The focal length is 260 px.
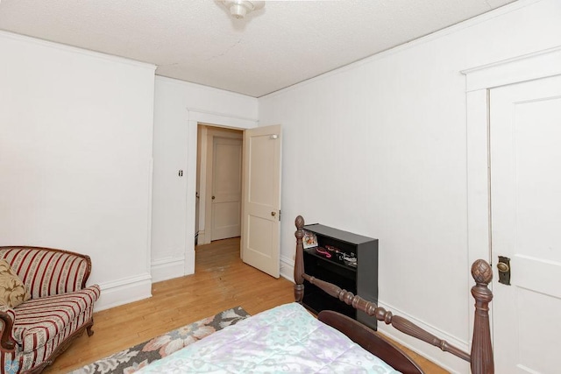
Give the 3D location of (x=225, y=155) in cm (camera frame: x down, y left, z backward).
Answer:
(-70, 121, -565)

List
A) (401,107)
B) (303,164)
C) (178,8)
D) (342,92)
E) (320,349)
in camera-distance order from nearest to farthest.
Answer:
1. (320,349)
2. (178,8)
3. (401,107)
4. (342,92)
5. (303,164)

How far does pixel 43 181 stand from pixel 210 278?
2.13 metres

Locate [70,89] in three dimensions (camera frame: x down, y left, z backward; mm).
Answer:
(-967, 2087, -2549)

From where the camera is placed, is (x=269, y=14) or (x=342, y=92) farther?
(x=342, y=92)

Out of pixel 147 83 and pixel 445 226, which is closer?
pixel 445 226

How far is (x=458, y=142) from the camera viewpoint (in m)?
1.96

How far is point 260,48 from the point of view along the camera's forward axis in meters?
2.46

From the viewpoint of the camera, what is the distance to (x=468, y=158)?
190 cm

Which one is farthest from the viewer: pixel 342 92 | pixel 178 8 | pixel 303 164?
pixel 303 164

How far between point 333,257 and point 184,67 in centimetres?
274

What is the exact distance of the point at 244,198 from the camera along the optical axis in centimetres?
416

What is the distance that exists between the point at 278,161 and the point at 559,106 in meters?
2.62

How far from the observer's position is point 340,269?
102 inches

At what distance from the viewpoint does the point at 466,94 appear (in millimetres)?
1908

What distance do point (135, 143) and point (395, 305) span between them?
3197 mm

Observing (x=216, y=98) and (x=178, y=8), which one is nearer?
(x=178, y=8)

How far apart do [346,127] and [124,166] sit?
2500 mm

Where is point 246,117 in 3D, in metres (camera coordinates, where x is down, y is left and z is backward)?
(-1.11, 0.54, -4.10)

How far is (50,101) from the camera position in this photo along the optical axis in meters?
2.46

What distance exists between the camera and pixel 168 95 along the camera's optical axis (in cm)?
336

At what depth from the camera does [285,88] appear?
3646 mm

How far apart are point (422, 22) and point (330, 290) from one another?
6.91 feet
